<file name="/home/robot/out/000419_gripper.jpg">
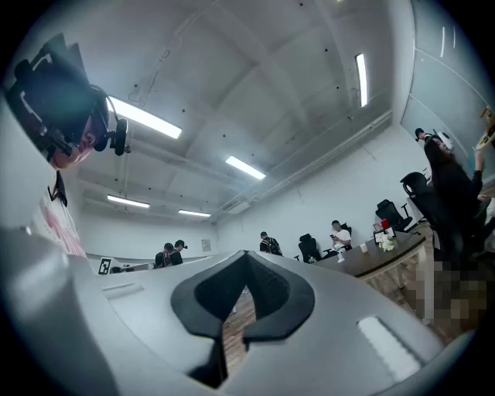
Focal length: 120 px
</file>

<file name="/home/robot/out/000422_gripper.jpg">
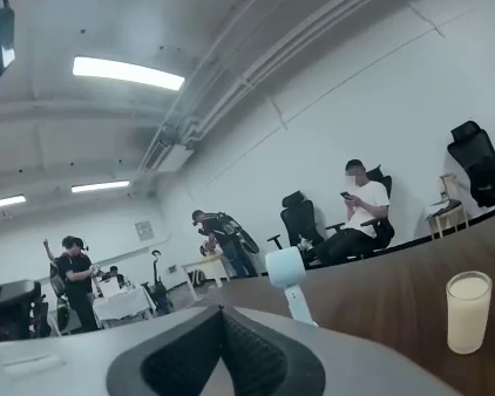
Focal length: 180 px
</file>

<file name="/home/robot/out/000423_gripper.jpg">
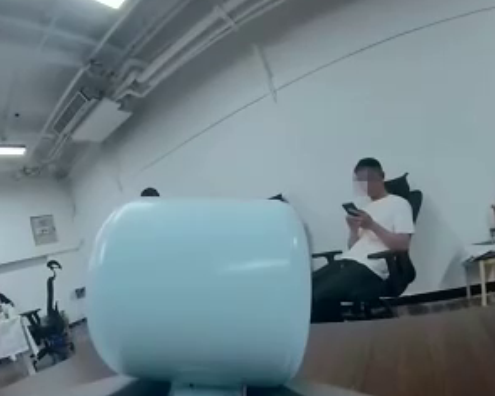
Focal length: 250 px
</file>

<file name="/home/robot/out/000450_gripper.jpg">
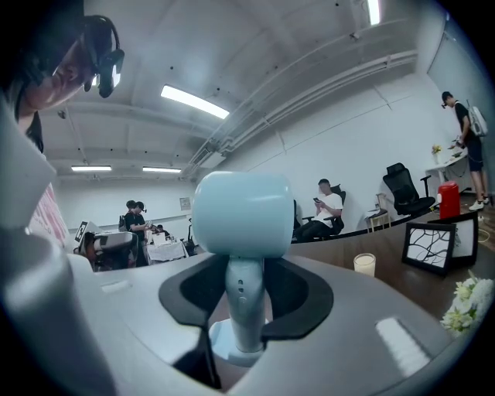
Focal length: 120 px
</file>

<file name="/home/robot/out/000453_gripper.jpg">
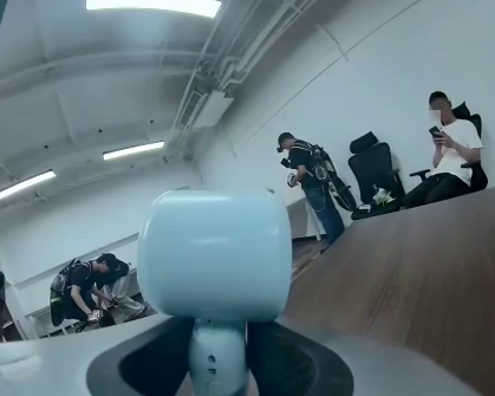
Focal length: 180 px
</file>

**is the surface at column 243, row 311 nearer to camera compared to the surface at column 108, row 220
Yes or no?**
Yes.

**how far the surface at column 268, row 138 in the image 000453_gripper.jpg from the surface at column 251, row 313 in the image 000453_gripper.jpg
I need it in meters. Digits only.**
3.20

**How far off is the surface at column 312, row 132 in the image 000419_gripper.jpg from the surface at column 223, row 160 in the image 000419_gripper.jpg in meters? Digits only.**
2.94

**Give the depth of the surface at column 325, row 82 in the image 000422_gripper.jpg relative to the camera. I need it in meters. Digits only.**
2.10

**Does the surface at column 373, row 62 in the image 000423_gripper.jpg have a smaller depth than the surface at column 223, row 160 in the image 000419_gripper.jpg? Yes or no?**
Yes.

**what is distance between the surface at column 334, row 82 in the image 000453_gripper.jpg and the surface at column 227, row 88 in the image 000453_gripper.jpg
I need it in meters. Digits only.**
1.72

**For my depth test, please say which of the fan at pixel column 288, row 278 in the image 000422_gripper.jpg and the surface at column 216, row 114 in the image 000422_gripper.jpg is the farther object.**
surface at column 216, row 114 in the image 000422_gripper.jpg

